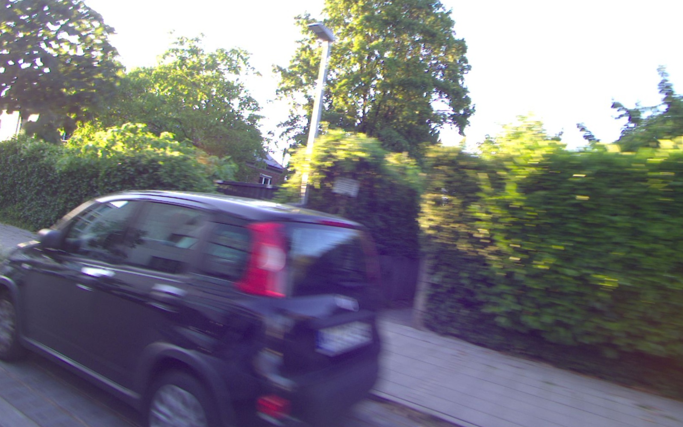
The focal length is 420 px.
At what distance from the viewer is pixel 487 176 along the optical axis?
5655 mm

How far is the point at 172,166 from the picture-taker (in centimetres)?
970

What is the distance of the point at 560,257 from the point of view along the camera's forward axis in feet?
16.5

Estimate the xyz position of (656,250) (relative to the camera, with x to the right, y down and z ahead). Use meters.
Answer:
(3.44, 0.39, 4.55)

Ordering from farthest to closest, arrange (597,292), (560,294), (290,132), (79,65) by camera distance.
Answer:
1. (290,132)
2. (79,65)
3. (560,294)
4. (597,292)

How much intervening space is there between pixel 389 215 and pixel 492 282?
116 inches

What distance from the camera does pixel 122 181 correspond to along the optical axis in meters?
10.4

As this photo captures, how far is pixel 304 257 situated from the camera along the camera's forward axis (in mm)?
2667

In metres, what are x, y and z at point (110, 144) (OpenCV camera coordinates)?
(-6.10, -1.74, 11.25)

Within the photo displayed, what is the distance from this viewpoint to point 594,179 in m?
4.94

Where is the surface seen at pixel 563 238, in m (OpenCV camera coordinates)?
(2.68, 0.28, 5.06)

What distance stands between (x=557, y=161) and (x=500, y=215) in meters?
0.93

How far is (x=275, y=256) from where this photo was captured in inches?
92.1

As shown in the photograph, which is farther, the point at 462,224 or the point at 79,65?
the point at 79,65

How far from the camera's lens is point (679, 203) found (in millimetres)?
4506

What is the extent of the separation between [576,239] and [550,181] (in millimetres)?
740

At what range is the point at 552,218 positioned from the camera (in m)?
5.14

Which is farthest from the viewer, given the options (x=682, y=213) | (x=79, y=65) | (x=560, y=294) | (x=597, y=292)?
(x=79, y=65)

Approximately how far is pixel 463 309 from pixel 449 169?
6.34 ft

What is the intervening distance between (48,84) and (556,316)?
7.35 m

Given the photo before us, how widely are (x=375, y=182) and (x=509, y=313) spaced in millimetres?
3284

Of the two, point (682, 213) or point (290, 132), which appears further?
point (290, 132)

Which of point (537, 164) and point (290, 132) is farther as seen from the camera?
point (290, 132)
